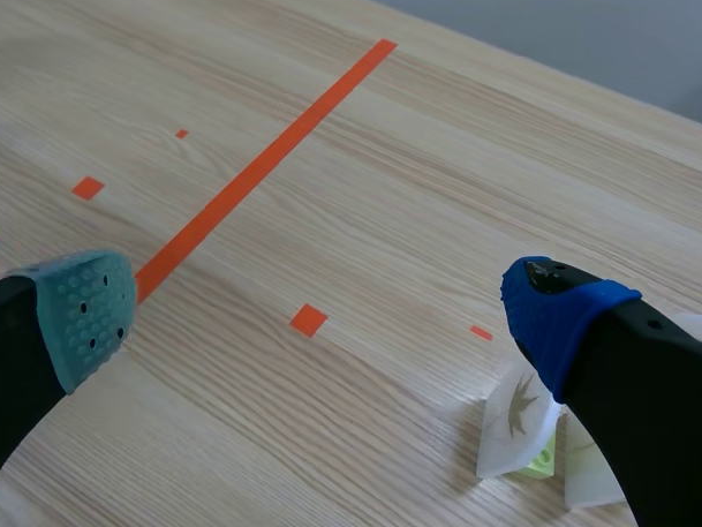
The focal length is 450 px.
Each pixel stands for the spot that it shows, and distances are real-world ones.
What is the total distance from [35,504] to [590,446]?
313 mm

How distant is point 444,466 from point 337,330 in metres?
0.11

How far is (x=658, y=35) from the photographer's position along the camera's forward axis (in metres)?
1.10

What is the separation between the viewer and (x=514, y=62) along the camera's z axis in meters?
0.49

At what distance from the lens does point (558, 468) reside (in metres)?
0.27

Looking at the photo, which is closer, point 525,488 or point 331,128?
point 525,488

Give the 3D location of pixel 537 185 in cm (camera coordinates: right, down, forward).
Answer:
(16.6, -7.0, 39.6)

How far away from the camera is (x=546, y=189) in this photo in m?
0.39

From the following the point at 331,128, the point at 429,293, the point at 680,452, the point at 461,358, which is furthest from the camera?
the point at 331,128

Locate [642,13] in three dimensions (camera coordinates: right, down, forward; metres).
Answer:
(0.699, -0.600, 1.045)

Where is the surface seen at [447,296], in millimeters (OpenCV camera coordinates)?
(72, 25, 333)

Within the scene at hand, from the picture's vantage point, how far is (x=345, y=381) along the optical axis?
29.7 cm

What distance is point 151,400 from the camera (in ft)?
0.93

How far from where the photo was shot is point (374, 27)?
0.51 metres

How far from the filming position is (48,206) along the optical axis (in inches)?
14.04

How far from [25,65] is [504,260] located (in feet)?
1.62

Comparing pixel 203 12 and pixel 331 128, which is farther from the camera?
pixel 203 12

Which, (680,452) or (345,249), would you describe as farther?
(345,249)

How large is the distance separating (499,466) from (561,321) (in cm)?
18.2

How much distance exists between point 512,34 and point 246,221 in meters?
0.98

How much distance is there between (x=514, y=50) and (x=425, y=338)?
1032 millimetres

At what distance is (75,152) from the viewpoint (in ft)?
1.27

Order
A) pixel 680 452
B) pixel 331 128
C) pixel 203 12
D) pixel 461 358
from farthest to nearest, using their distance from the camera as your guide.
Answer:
pixel 203 12 → pixel 331 128 → pixel 461 358 → pixel 680 452
